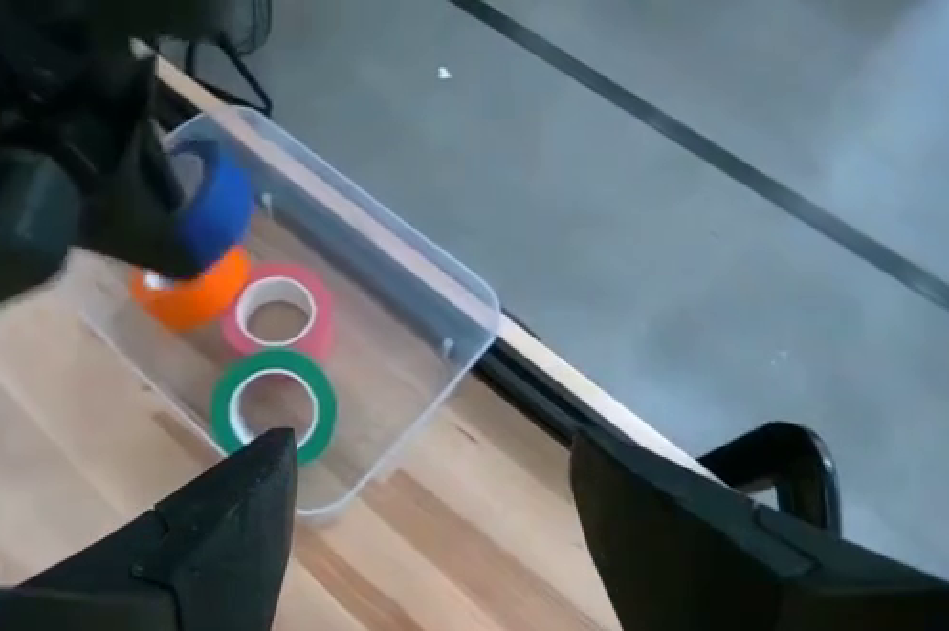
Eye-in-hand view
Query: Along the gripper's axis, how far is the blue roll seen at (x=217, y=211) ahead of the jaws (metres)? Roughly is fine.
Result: Roughly 0.16 metres
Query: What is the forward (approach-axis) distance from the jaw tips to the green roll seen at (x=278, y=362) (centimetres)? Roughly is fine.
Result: Roughly 18 centimetres
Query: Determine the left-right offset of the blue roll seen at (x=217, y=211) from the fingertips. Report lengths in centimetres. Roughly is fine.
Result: 8 centimetres left
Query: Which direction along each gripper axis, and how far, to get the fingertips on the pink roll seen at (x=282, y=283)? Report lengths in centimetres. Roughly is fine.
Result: 7 centimetres left / 3 centimetres down / 24 centimetres forward
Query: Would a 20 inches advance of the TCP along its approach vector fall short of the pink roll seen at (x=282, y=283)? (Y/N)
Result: N
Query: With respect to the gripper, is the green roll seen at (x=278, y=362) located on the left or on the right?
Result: Left
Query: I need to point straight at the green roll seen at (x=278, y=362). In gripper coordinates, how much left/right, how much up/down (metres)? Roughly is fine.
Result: 0.06 metres left / 0.06 metres down
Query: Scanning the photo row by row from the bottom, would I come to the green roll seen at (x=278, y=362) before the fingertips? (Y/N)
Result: N
